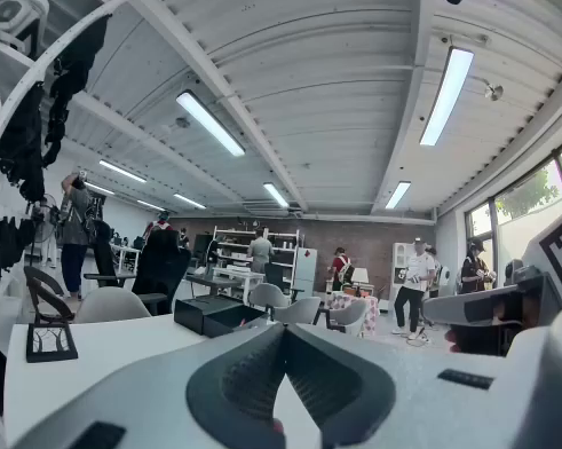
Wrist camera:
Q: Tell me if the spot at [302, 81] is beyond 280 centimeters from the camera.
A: No
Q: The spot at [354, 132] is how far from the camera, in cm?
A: About 213.2 centimeters.
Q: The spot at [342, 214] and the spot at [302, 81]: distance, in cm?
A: I'd say 380.0 centimeters.
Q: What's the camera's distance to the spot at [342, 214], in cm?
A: The camera is 481.6 centimeters from the spot at [342, 214].
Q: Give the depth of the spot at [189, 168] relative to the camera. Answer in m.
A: Somewhere near 3.406 meters.
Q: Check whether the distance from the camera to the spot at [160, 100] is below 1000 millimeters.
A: No
